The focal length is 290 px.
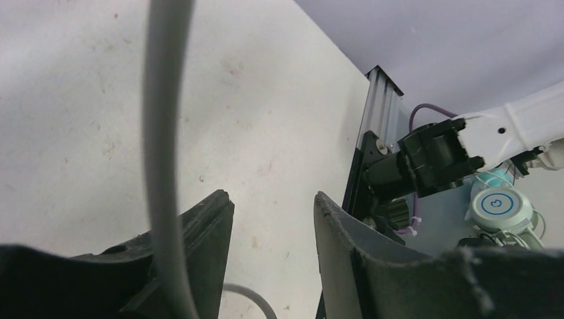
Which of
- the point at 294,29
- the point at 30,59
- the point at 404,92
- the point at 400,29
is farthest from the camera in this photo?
the point at 404,92

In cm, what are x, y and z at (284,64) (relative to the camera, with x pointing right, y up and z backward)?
(0.7, 14.6, -42.8)

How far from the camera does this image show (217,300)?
118 millimetres

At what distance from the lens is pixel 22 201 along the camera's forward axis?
7.46 inches

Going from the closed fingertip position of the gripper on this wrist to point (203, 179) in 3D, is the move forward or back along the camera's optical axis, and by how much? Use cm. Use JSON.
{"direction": "forward", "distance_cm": 12.8}

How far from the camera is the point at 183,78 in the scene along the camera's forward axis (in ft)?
1.00

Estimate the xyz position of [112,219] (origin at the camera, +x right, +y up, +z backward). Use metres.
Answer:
(-0.128, -0.043, -0.218)

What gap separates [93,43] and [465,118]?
38.6 cm

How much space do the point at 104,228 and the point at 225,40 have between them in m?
0.27

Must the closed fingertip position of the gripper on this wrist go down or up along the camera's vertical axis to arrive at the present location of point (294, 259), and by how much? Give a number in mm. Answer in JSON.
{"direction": "down", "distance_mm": 86}

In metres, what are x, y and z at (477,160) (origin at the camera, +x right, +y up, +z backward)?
(0.213, 0.003, -0.307)

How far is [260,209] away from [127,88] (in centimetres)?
17.3

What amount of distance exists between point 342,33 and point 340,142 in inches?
11.35

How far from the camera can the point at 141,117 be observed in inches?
10.27

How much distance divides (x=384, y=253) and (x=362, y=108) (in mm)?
484

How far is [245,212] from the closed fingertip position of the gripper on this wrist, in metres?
0.15

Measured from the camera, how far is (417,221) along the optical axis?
0.48m

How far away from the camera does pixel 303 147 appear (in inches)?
15.12

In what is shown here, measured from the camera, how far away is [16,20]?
228 millimetres

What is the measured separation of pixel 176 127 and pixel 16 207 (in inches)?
5.22

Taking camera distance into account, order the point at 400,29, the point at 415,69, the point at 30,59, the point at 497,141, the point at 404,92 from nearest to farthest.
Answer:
the point at 30,59 → the point at 497,141 → the point at 400,29 → the point at 415,69 → the point at 404,92

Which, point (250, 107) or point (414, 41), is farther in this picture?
point (414, 41)

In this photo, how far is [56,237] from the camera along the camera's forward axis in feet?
0.64

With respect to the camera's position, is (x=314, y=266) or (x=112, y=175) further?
(x=314, y=266)

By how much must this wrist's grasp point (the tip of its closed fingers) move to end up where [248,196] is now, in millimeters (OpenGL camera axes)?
(-28, -18, -152)

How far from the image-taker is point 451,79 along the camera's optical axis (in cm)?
60.1

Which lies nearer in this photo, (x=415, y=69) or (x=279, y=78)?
(x=279, y=78)
